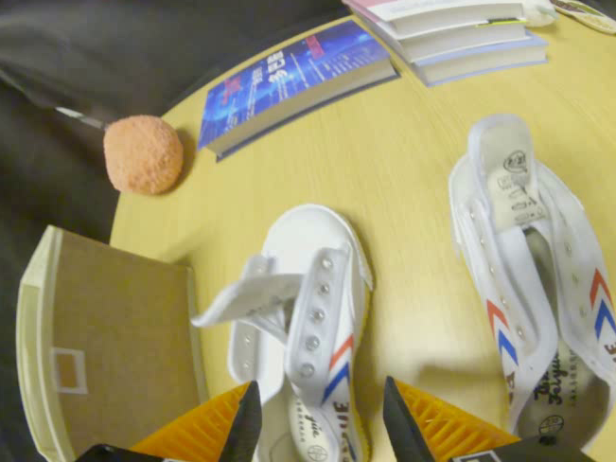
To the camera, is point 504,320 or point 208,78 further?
point 208,78

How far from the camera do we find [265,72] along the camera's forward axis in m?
0.378

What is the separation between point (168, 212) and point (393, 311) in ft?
1.176

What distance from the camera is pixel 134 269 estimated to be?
268 mm

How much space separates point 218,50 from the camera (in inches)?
22.64

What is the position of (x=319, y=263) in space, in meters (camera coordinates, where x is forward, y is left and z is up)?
(0.170, -0.006, -0.021)

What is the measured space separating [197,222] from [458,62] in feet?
1.198

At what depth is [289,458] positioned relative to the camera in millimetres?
177

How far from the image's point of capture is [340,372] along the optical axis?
141 millimetres

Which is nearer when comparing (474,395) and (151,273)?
(474,395)

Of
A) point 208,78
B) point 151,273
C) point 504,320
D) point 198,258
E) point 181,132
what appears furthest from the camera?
point 208,78

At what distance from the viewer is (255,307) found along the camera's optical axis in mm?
163

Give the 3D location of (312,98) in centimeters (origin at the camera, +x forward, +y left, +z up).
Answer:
(32.8, -0.4, 17.5)

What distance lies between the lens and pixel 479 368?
157 mm

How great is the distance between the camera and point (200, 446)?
0.074 m

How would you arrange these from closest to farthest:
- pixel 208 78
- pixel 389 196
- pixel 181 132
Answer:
1. pixel 389 196
2. pixel 181 132
3. pixel 208 78

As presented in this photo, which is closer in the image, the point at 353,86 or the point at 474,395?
the point at 474,395

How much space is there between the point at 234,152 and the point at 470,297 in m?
0.336

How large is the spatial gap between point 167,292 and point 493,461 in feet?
1.032

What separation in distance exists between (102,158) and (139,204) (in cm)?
31.6

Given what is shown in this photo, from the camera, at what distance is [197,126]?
0.493m

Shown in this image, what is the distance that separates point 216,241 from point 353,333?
0.231m

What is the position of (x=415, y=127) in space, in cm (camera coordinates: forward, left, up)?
(25.9, -9.6, 11.2)
